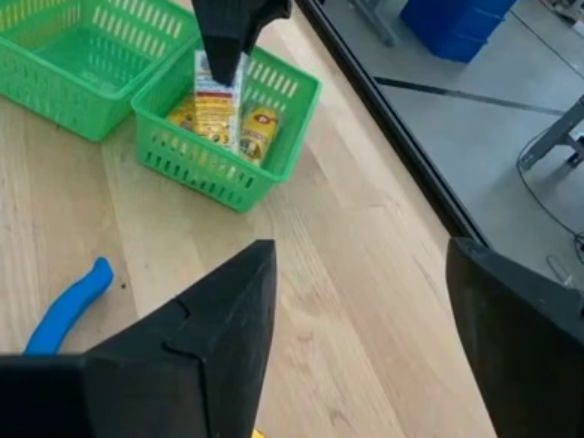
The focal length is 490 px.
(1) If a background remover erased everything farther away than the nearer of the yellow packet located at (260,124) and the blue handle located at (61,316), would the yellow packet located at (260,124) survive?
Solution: no
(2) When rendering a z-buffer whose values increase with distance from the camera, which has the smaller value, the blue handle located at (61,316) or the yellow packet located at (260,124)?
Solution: the blue handle
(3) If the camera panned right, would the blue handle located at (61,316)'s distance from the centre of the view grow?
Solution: yes
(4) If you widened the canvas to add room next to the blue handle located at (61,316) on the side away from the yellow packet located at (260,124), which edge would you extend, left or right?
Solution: left
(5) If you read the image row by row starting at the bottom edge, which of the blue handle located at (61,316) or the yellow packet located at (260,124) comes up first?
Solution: the blue handle
